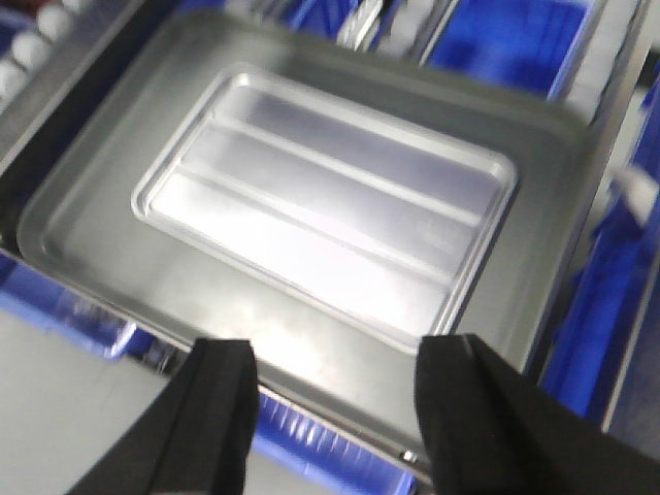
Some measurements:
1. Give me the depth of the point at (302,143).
14.7 in.
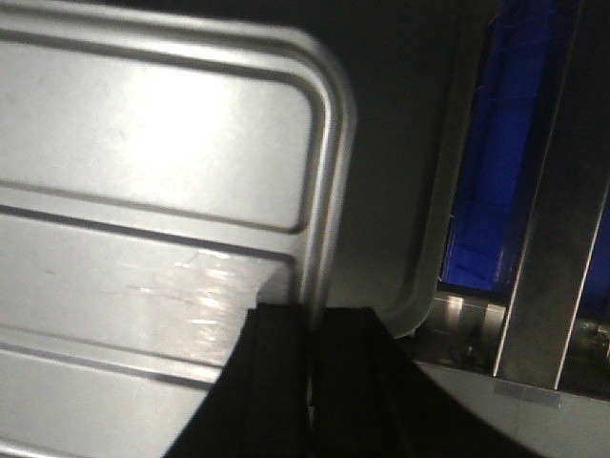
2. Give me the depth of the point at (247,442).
2.8 in.
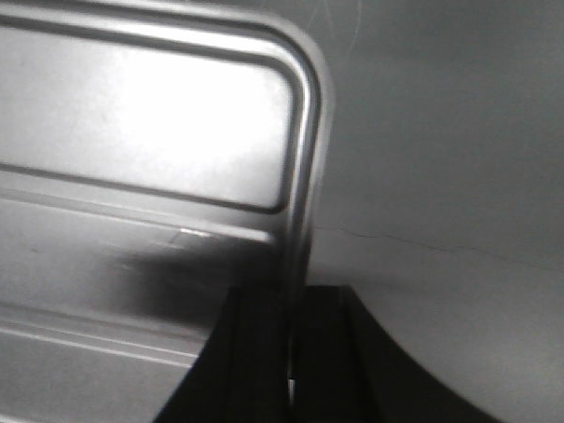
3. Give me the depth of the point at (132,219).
4.6 in.
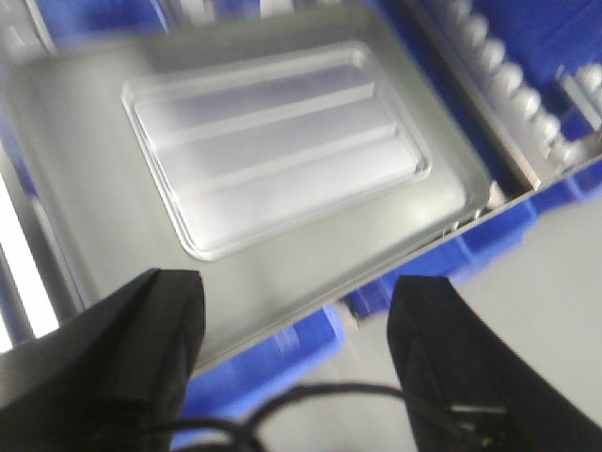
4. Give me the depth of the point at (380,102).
16.4 in.
